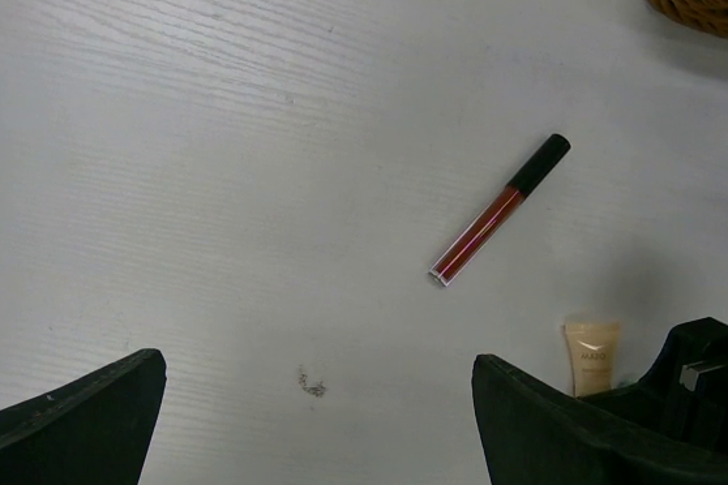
| fingers to the red lip gloss tube @ x=555, y=149 forward along the gripper's pointing direction | 160mm |
| sideways alignment to the red lip gloss tube @ x=555, y=149 | right by 125mm |
